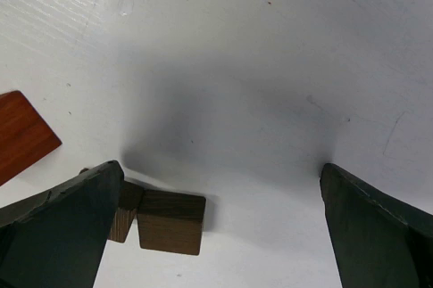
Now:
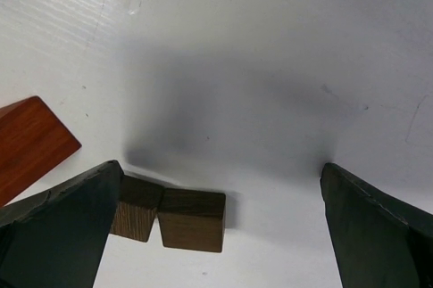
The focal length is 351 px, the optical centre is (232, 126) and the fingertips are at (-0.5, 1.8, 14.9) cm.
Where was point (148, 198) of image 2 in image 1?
[128, 199]
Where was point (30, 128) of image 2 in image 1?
[10, 123]
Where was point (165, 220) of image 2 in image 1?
[144, 222]
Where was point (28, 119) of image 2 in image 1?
[8, 114]
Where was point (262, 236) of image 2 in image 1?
[239, 240]
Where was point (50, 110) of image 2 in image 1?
[32, 105]
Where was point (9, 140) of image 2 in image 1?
out of view
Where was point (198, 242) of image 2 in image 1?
[176, 244]
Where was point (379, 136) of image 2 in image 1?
[359, 148]
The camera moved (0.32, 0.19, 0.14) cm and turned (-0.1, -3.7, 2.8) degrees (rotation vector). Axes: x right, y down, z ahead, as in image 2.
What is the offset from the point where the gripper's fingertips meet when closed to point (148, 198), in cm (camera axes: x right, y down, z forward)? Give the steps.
Match in image 1: (128, 199)
Lens distortion: small
With the camera's turn undone = (128, 199) rotated by (0.1, 3.7, -2.8) degrees = (156, 202)
Parallax in x = 156 - 148 = 8 px, too small to triangulate
Depth ~ 15.8 cm
Right of the camera = (x - centre x) * depth / focal length = (148 - 232) * 15.8 / 351 = -3.8 cm
Down from the camera = (y - centre y) * depth / focal length = (198 - 126) * 15.8 / 351 = 3.2 cm
Offset = (right, down, depth) - fingertips = (-3.8, 3.2, 15.8) - (-0.5, 1.8, 14.9) = (-3.3, 1.4, 0.9) cm
Would closing now pinch that exact spot? maybe
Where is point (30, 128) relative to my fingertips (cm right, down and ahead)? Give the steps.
Match in image 1: (10, 123)
Lens distortion: small, but the shift is too small to rely on once the turn is undone
Depth ~ 13.9 cm
Right of the camera = (x - centre x) * depth / focal length = (30 - 232) * 13.9 / 351 = -8.0 cm
Down from the camera = (y - centre y) * depth / focal length = (128 - 126) * 13.9 / 351 = 0.1 cm
Offset = (right, down, depth) - fingertips = (-8.0, 0.1, 13.9) - (-0.5, 1.8, 14.9) = (-7.5, -1.7, -1.0) cm
Would closing now pinch that exact spot? no
